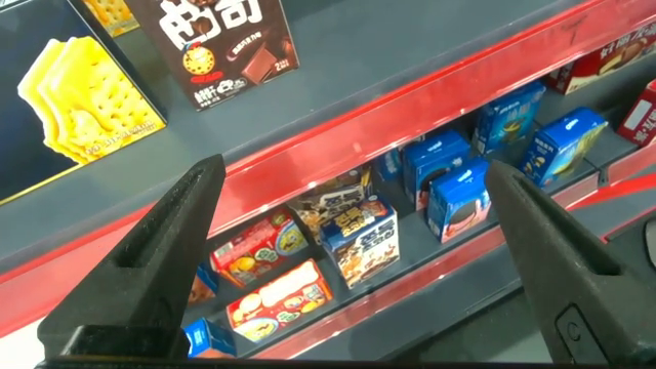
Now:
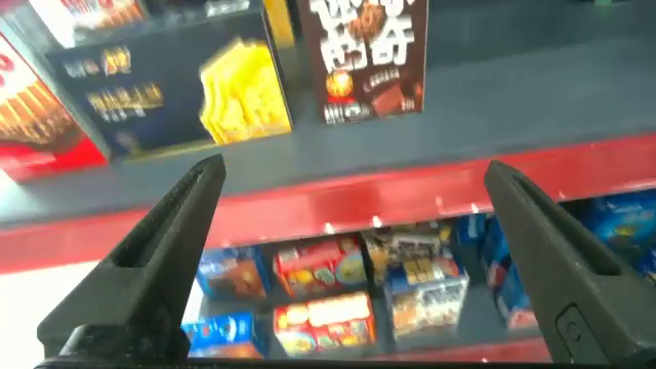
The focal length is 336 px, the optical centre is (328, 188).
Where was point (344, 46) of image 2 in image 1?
[186, 15]
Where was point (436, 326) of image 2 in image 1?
[381, 263]
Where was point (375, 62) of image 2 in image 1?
[229, 25]
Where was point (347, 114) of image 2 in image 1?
[220, 90]
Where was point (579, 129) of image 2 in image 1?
[448, 48]
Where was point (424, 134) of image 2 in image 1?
[307, 91]
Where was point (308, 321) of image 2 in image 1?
[261, 304]
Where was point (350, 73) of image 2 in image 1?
[205, 44]
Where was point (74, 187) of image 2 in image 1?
out of view
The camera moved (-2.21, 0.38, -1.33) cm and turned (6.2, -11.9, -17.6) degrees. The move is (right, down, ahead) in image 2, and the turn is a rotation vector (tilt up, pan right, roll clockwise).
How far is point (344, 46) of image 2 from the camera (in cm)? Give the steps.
In image 1: (186, 15)
Lens distortion: small
Without the rotation = (186, 15) rotated by (-6.2, 11.9, 17.6) degrees = (313, 44)
Disparity in x = 313 - 344 = -31 px
Pixels from centre = 313 - 328 = -15 px
Depth = (focal length * move right - pixels from centre * move ahead) / disparity = (336 * (-2.21) - (-15) * (-1.33)) / (-31) = (-742.56 - 19.95) / (-31) = -762.51 / (-31) = 24.6 cm
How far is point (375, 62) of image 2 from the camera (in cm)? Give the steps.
In image 1: (229, 25)
Lens distortion: small
Without the rotation = (229, 25) rotated by (-6.2, 11.9, 17.6) degrees = (347, 60)
Disparity in x = 347 - 375 = -28 px
Pixels from centre = 347 - 328 = 19 px
Depth = (focal length * move right - pixels from centre * move ahead) / disparity = (336 * (-2.21) - 19 * (-1.33)) / (-28) = (-742.56 - (-25.27)) / (-28) = -717.29 / (-28) = 25.6 cm
